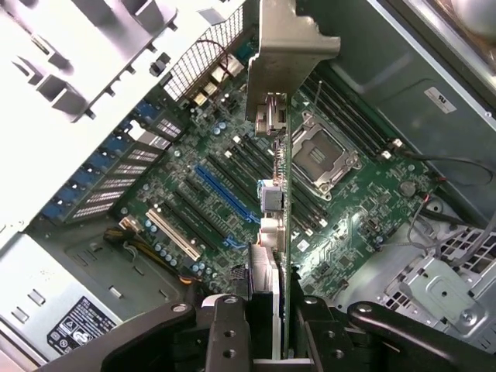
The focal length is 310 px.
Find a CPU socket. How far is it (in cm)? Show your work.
Position in the image: (324, 158)
Endpoints: (299, 174), (338, 133)
Size in pixels = √((338 - 299)² + (174 - 133)²) = 57 px
True size ≈ 7.2 cm
Distance = focal length · true size / size in pixels = 310 · 7.2 / 57 = 39.2 cm
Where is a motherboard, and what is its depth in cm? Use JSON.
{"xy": [195, 204], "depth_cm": 38.9}
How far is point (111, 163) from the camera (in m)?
0.280
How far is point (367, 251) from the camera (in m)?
0.396
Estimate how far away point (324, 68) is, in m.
0.382
